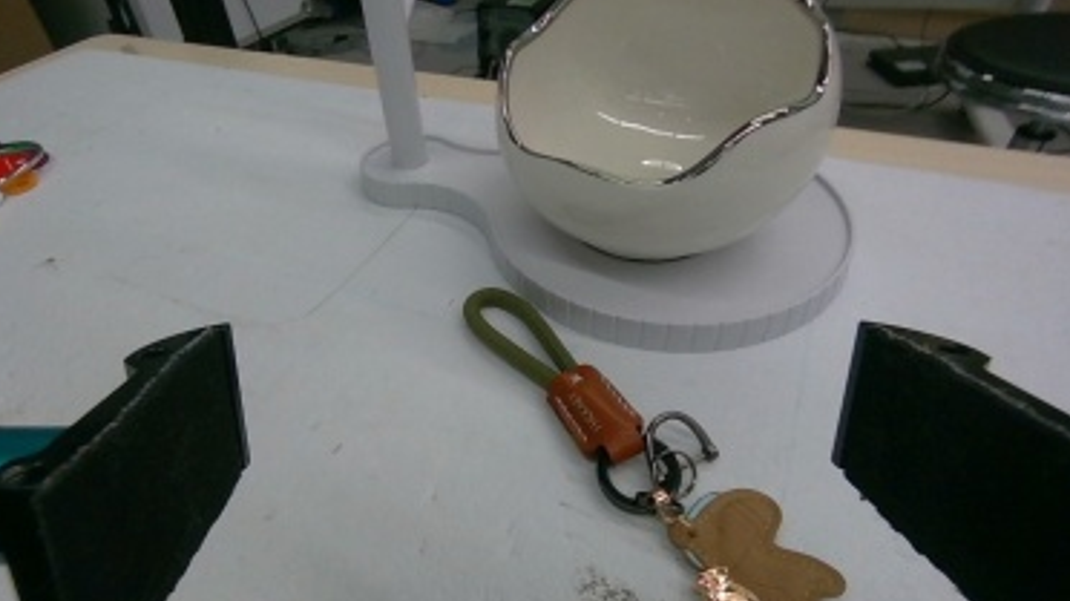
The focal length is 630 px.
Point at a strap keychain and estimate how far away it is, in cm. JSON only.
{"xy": [766, 585], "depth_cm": 18.0}
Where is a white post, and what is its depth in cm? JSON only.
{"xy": [398, 58], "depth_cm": 31.2}
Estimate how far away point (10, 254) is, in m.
0.346
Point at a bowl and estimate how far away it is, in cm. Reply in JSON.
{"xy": [668, 84], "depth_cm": 29.4}
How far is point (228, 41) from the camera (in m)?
1.356
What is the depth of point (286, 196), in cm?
36.6
